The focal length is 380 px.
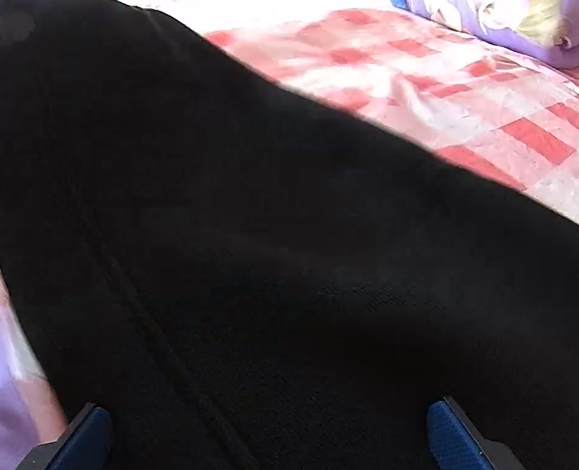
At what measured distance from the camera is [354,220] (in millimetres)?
148

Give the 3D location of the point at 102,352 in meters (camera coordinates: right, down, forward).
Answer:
(-0.063, 0.038, 0.113)

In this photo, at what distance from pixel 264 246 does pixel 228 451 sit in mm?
73

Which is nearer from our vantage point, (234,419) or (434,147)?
(234,419)

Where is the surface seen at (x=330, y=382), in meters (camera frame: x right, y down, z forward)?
(0.012, 0.043, 0.106)

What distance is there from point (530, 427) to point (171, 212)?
0.149 metres

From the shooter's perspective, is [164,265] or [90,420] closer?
[90,420]

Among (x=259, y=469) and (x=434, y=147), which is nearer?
(x=259, y=469)

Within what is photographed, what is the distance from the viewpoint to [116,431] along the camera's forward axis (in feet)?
0.319

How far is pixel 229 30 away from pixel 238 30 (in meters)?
0.012

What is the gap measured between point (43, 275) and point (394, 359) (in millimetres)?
134

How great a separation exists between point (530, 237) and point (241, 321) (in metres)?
0.122

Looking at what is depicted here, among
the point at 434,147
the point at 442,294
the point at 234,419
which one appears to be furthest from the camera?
the point at 434,147

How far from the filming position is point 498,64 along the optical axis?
377 millimetres

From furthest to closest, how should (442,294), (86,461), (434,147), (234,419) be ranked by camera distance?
(434,147)
(442,294)
(234,419)
(86,461)

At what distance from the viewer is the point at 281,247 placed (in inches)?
5.44

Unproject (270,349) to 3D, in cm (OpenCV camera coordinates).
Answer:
(-0.6, 3.5, 11.3)

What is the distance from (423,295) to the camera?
12.2cm

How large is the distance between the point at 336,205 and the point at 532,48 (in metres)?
1.049

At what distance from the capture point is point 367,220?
0.484 feet

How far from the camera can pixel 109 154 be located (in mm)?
145

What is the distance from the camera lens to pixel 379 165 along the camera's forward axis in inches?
6.52

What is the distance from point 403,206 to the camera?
0.152m
